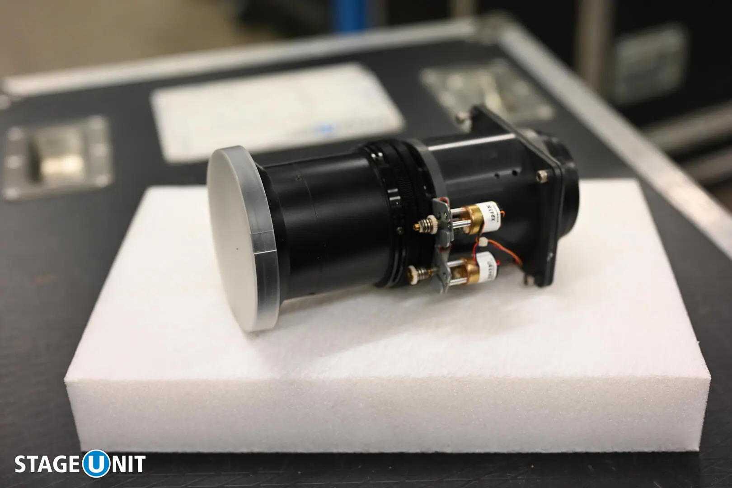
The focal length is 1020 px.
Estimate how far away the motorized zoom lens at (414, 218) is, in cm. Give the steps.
Opposite edges: (213, 244), (578, 185)
Actual span ≈ 30.2 cm
Span in pixels = √((578 - 213)² + (244 - 185)²) = 370 px
Depth = focal length × actual span / span in pixels = 1020 × 30.2 / 370 = 83.3 cm
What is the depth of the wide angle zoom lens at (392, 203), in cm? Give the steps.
Opposite edges: (214, 242), (578, 185)
Actual span ≈ 30.2 cm
Span in pixels = √((578 - 214)² + (242 - 185)²) = 368 px
Depth = focal length × actual span / span in pixels = 1020 × 30.2 / 368 = 83.7 cm
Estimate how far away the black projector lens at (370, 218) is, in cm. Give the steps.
Opposite edges: (213, 244), (578, 185)
Actual span ≈ 30.2 cm
Span in pixels = √((578 - 213)² + (244 - 185)²) = 370 px
Depth = focal length × actual span / span in pixels = 1020 × 30.2 / 370 = 83.3 cm
